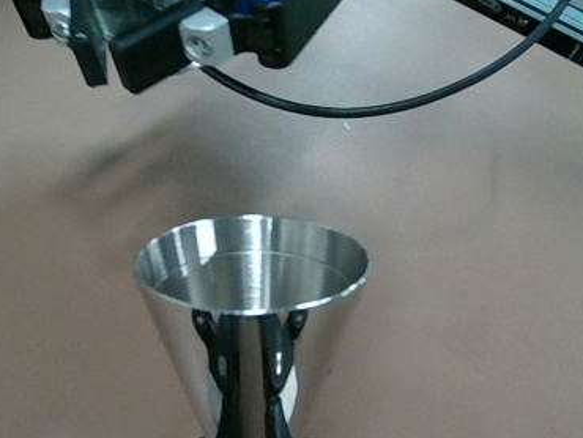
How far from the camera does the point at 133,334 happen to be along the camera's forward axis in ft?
0.900

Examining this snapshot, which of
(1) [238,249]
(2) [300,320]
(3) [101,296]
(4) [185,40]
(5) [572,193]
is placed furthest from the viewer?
(5) [572,193]

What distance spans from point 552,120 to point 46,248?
25.63 inches

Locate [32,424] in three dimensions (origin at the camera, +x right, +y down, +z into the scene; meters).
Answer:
(-0.097, 0.077, 0.226)

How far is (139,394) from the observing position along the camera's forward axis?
25.1 cm

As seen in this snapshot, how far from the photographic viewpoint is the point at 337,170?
0.460 m

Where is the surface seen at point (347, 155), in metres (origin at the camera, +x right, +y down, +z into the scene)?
(0.044, -0.050, 0.484)

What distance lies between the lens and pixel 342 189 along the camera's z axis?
1.440 feet

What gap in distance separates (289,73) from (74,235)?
1.034ft

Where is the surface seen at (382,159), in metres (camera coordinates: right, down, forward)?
(0.074, -0.048, 0.501)

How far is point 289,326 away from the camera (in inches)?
4.29

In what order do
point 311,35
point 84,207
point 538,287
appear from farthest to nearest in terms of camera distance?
point 538,287, point 84,207, point 311,35

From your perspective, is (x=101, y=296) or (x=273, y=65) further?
(x=101, y=296)

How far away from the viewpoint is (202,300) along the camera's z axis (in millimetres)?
139

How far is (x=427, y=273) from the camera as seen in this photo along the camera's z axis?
1.301 ft

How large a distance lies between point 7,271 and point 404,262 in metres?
0.235

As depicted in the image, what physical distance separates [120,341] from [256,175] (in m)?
0.175

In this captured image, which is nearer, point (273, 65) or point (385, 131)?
point (273, 65)

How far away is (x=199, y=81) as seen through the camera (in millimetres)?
493

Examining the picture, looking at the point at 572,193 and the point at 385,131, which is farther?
the point at 572,193

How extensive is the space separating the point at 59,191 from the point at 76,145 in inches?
1.88

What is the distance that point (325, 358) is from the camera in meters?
0.122

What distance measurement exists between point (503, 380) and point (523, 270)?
126 millimetres
